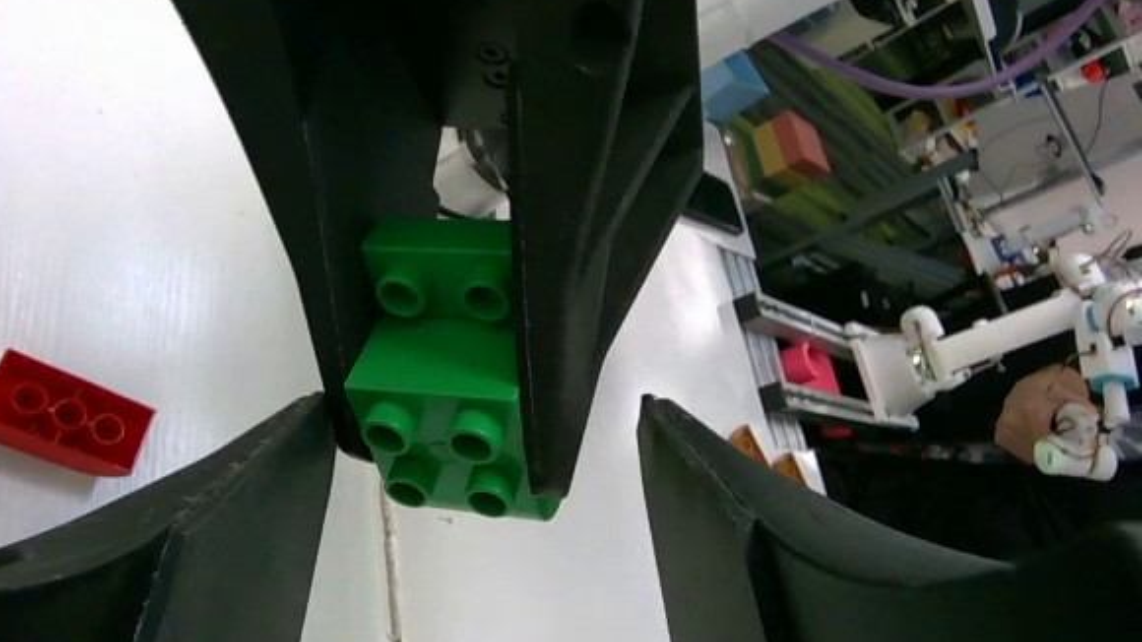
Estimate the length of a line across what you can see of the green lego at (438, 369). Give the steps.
True size ≈ 5.5 cm
Endpoints: (412, 220), (464, 509)
Size in pixels = √((464 − 412)² + (509 − 220)²) = 294 px
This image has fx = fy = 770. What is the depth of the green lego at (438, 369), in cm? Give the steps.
Depth = focal length × true size ÷ size in pixels = 770 × 5.5 ÷ 294 = 14.4 cm
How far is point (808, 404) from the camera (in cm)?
87.0
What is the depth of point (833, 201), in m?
4.063
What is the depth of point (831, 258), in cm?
308.1
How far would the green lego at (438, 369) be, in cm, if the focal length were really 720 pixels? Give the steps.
Depth = focal length × true size ÷ size in pixels = 720 × 5.5 ÷ 294 = 13.5 cm
